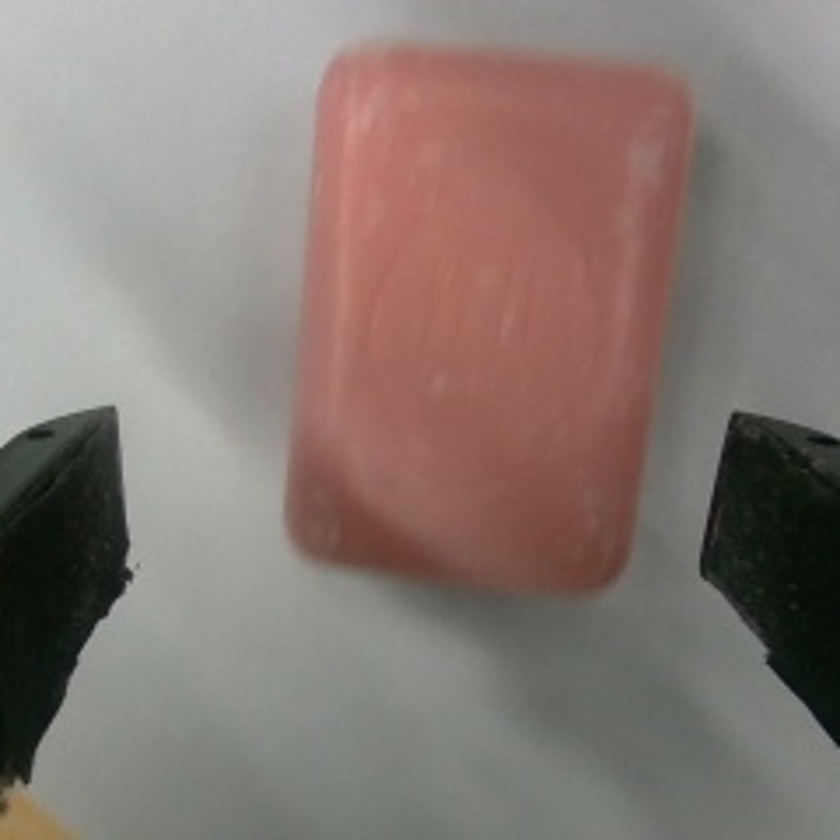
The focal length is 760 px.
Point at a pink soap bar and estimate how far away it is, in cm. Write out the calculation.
Position in the image: (502, 162)
Edge pixels: (464, 581), (511, 58)
Size in pixels = √((511 - 464)² + (581 - 58)²) = 525 px
Physical size ≈ 7.4 cm
Distance = focal length × physical size / size in pixels = 760 × 7.4 / 525 = 10.7 cm
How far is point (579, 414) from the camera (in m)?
0.108
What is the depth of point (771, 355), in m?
0.134
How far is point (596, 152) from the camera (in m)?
0.102
